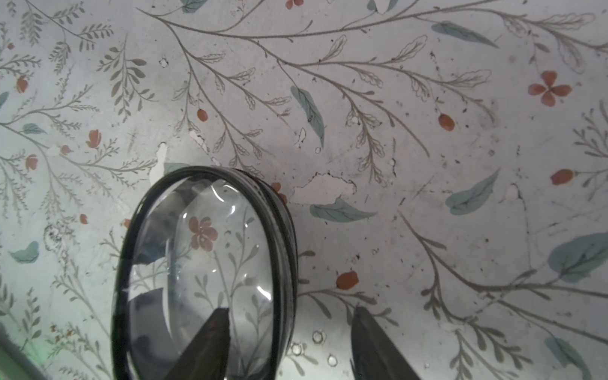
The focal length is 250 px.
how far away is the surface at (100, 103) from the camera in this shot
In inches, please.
The surface at (100, 103) sits about 6.3 inches away.
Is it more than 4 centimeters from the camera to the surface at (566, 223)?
Yep
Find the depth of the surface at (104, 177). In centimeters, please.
The surface at (104, 177) sits about 15.7 centimeters away.
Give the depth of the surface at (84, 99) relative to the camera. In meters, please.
Approximately 0.162 meters.
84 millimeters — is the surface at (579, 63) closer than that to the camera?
Nope
